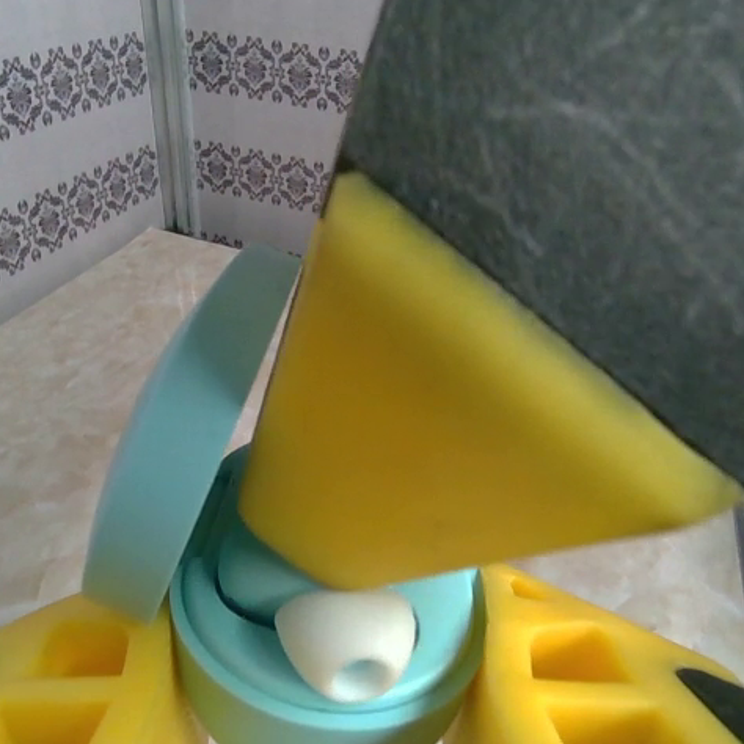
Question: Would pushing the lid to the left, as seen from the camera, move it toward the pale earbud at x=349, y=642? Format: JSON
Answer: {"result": "no"}

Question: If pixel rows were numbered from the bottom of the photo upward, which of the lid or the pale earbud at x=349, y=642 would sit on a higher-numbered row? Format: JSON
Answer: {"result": "the lid"}

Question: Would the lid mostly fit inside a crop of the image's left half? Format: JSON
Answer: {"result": "yes"}

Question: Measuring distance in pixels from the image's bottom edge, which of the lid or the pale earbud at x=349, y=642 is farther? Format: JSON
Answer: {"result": "the lid"}

